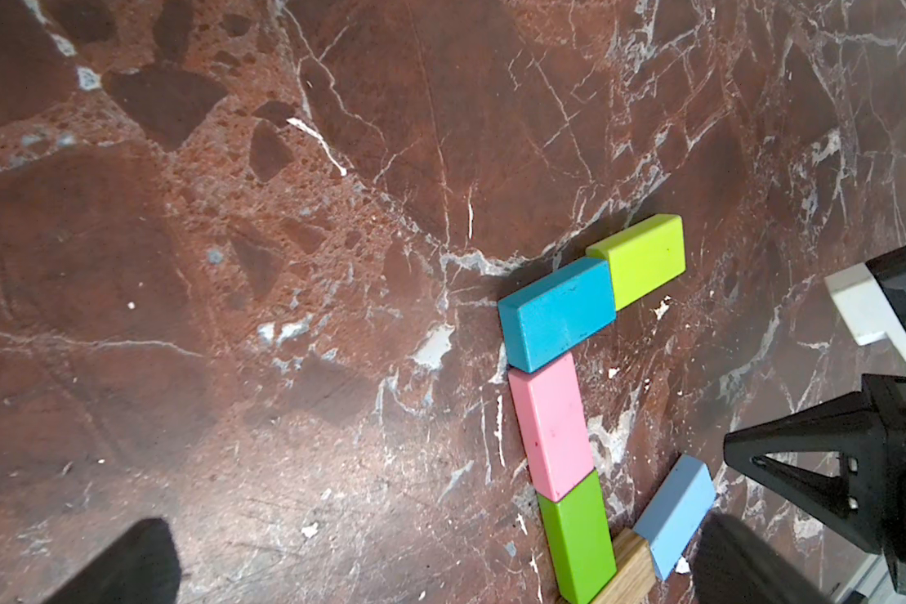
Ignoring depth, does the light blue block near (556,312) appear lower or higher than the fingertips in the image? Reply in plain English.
In the image, the light blue block near (556,312) appears higher than the fingertips.
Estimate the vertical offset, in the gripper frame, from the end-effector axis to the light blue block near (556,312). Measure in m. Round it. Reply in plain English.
The TCP, moving up or down in the gripper's own frame to center on the light blue block near (556,312), needs to go 0.05 m down.
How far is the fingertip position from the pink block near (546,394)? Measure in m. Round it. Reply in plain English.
The separation between the fingertips and the pink block near (546,394) measures 0.16 m.
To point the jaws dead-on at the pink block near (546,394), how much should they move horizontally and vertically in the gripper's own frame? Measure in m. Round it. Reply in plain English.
Aligning the claw with the pink block near (546,394) in the end effector's frame takes 0.05 m right and 0.08 m down.
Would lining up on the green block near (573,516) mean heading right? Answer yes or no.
yes
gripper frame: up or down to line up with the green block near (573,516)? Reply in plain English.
In the end effector's frame, the vertical direction toward the green block near (573,516) is down.
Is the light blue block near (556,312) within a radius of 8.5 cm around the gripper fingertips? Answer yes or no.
no
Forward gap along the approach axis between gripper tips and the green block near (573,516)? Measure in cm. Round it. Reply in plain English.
Only counting the approach direction, the green block near (573,516) is forward of the fingertip plane by 12 cm.
